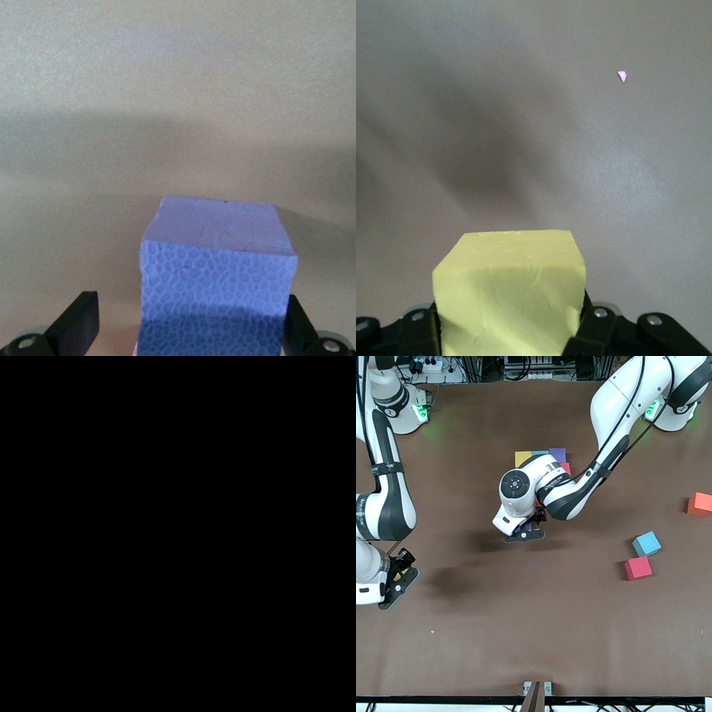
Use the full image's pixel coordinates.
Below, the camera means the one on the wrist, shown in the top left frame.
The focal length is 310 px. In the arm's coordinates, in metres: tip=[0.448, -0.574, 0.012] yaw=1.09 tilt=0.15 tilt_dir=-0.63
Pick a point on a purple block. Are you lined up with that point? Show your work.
Purple block: pixel (217, 289)
Going straight down, the gripper lands at: (189, 310)
Offset right in the picture ≈ 0.015 m
Offset up in the picture ≈ 0.034 m
Picture right, in the arm's axes = (cos(yaw), sin(yaw)) = (cos(1.09), sin(1.09)) = (0.462, 0.887)
Picture up, in the arm's axes = (-sin(yaw), cos(yaw)) = (-0.887, 0.462)
Move = offset right · picture right + offset up · picture up = 0.015 · (0.462, 0.887) + 0.034 · (-0.887, 0.462) = (-0.023, 0.029) m
Goal = tip + move = (0.448, -0.574) + (-0.023, 0.029) = (0.425, -0.545) m
Distance to move = √((-0.023)² + 0.029²) = 0.037 m
Lined up (within 0.02 m)? 0.037 ≥ 0.02, so no
